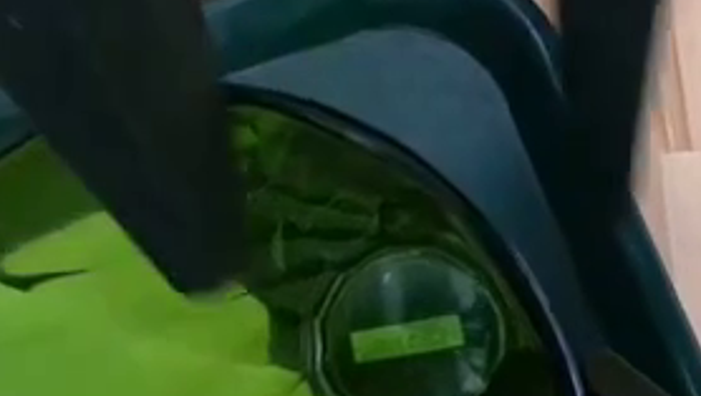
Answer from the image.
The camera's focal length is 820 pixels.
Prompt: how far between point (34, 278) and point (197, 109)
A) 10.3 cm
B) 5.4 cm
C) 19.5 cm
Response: B

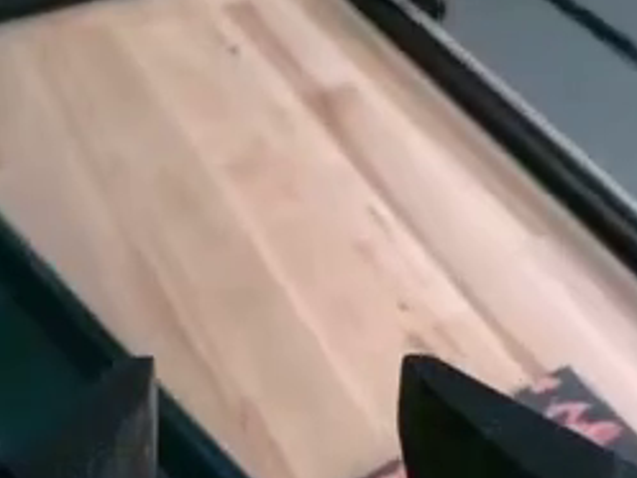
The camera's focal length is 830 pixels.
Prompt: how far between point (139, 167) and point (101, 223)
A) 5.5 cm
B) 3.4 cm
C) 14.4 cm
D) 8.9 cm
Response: A

